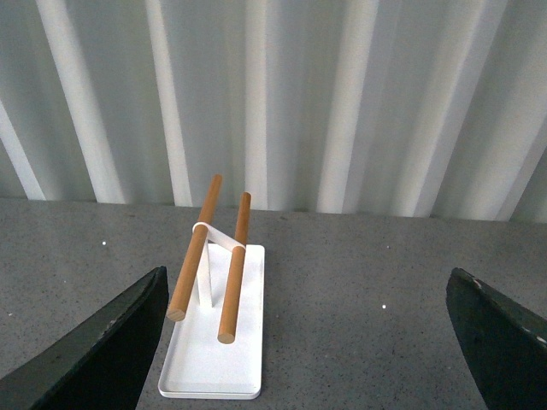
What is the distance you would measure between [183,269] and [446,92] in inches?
19.25

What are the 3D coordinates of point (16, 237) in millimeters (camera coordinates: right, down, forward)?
(-434, 46, 572)

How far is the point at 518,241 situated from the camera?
24.34 inches

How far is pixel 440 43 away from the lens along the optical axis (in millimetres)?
515

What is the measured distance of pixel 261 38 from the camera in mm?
493

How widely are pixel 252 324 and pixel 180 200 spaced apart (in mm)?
328

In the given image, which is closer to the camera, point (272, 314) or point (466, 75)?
point (272, 314)

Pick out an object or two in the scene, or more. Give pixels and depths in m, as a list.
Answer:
- desktop (359, 282): 0.510 m

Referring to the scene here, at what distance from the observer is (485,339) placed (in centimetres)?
8.2

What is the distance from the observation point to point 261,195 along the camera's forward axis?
2.140 feet

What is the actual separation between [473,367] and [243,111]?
557mm

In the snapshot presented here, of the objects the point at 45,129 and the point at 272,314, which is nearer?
the point at 272,314

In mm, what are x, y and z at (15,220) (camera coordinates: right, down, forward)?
(-465, 20, 612)

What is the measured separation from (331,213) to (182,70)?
37.0 centimetres

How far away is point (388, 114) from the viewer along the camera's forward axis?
58.3 cm

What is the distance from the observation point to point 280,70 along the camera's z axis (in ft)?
1.72

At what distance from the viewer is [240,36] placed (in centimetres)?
52.6

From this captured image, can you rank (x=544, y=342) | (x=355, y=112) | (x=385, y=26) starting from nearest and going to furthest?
(x=544, y=342) < (x=385, y=26) < (x=355, y=112)
